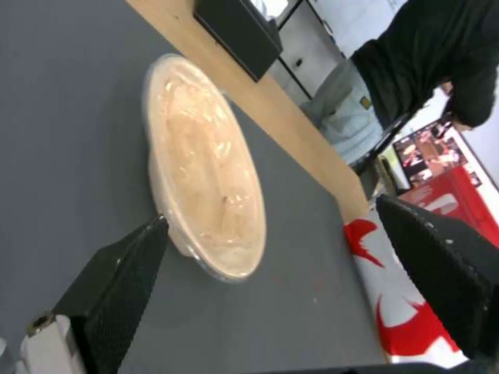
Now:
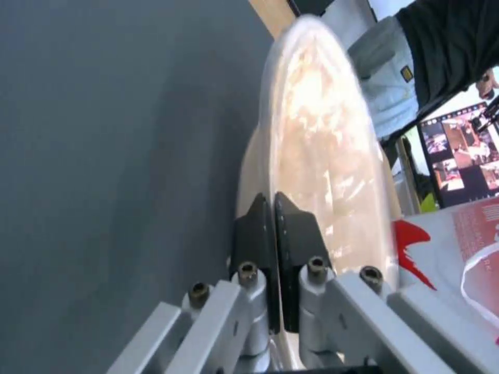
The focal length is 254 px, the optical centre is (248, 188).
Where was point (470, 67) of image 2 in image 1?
[415, 90]
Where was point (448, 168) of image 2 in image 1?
[424, 178]
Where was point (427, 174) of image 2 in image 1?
[407, 187]
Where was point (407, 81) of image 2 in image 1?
[366, 108]
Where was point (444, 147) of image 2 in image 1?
[418, 160]
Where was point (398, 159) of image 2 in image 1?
[380, 178]
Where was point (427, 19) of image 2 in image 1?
[374, 57]
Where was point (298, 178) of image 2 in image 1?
[229, 178]
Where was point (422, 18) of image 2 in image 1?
[371, 56]
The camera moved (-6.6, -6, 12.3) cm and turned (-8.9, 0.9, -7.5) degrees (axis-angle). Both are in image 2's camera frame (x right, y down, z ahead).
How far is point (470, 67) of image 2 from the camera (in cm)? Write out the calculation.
In image 1: (415, 90)
Lens distortion: small, but non-square pixels can throw off triangulation
Depth by eye ≈ 97.2 cm
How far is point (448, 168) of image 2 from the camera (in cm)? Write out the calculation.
In image 1: (424, 178)
Lens distortion: small
With the camera's turn undone = (424, 178) rotated by (8.9, -0.9, 7.5) degrees = (422, 161)
Disparity in x = 422 - 448 = -26 px
Pixels from centre = 422 - 248 = 174 px
Depth = (focal length × move right - pixels from centre × move ahead) / disparity = (254 × (-6.6) - 174 × 12.3) / (-26) = (-1676.4 - 2140.2) / (-26) = -3816.6 / (-26) = 146.8 cm
